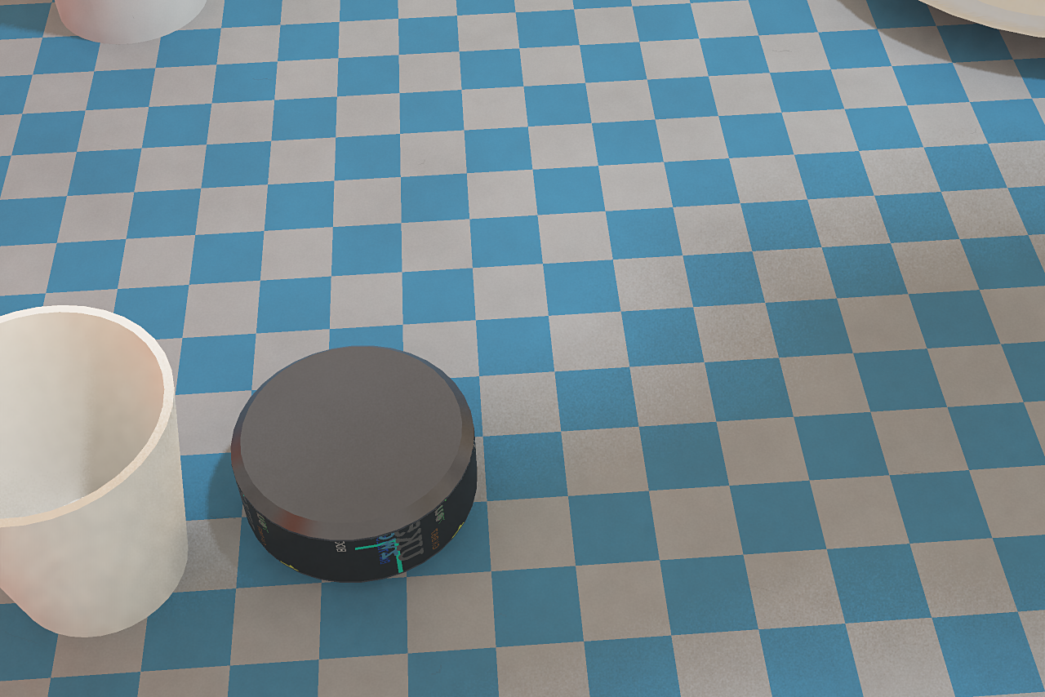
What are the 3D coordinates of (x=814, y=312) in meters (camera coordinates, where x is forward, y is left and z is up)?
(0.556, -0.118, 0.015)

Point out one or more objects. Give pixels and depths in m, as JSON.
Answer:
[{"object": "can", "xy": [356, 463], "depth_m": 0.467}]

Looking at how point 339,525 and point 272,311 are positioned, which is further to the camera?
point 272,311

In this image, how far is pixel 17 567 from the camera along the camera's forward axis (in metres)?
0.415

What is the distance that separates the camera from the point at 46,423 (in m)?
0.472

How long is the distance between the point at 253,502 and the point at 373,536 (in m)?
0.044

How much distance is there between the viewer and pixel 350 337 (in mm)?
551

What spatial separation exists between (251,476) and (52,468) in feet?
0.251

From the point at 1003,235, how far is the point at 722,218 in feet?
0.390

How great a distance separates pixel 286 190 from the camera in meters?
0.609

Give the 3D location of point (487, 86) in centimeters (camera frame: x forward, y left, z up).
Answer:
(65.4, 1.7, 12.5)

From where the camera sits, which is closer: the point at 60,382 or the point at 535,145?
the point at 60,382

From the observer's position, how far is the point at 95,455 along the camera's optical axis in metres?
0.487

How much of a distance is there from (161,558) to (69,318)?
0.276 ft

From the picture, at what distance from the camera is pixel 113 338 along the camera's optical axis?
0.447 m

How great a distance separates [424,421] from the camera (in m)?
0.479

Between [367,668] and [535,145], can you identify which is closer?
[367,668]

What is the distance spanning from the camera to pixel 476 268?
0.576 m
